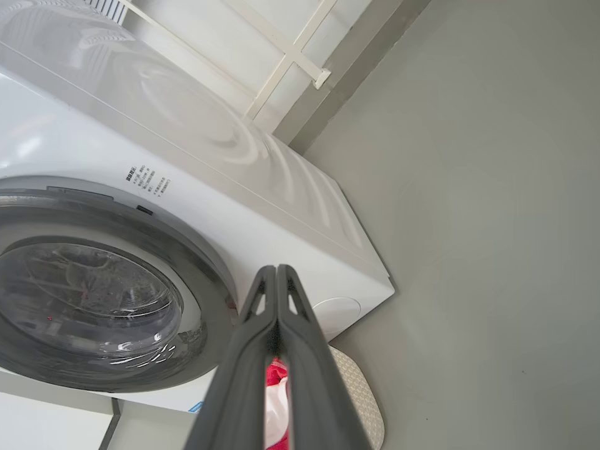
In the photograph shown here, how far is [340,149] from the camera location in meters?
0.958

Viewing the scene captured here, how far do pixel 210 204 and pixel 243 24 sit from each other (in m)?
0.916

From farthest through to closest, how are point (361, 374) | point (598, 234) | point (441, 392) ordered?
point (361, 374)
point (441, 392)
point (598, 234)

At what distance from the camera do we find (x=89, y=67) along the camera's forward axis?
37.6 cm

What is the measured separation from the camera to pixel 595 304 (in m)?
0.364

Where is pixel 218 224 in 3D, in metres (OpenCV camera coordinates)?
(-0.110, 0.000, 0.407)

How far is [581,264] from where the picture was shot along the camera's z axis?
39.1cm

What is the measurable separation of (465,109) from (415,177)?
161 mm

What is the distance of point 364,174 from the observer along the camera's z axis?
2.659 feet

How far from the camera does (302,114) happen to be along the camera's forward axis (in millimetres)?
1108

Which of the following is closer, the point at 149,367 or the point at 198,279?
the point at 198,279

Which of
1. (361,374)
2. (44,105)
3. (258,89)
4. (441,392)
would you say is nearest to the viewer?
(44,105)

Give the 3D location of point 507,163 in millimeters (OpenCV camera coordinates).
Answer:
(329, -99, 523)

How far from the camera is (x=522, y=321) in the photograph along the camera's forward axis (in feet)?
1.351

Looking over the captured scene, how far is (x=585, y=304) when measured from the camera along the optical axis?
0.372m

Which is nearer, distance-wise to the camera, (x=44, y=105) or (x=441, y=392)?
(x=44, y=105)

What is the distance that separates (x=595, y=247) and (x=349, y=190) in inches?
19.81

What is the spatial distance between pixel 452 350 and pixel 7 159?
24.50 inches

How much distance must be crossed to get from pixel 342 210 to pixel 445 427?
41.0 cm

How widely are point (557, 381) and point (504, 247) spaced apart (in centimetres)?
18.0

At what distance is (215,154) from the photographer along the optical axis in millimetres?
452

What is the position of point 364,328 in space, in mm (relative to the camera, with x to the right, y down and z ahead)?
(119, 195, 599)
